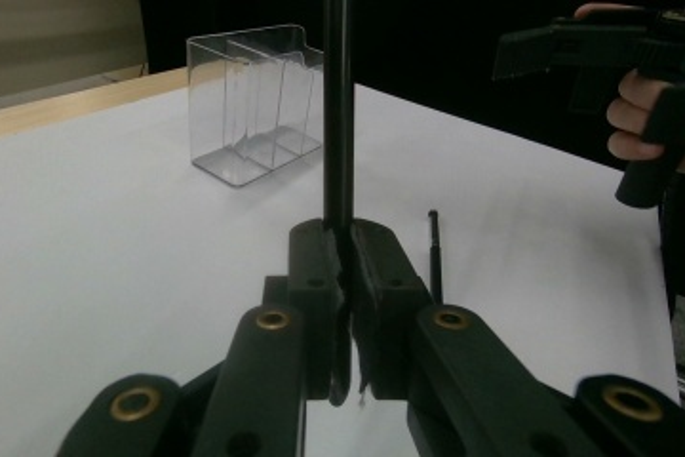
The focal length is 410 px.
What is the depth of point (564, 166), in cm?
45.7
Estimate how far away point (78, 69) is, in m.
1.493
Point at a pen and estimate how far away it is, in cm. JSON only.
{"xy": [430, 214], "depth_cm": 33.3}
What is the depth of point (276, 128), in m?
0.333
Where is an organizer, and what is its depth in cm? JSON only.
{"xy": [255, 69], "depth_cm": 28.1}
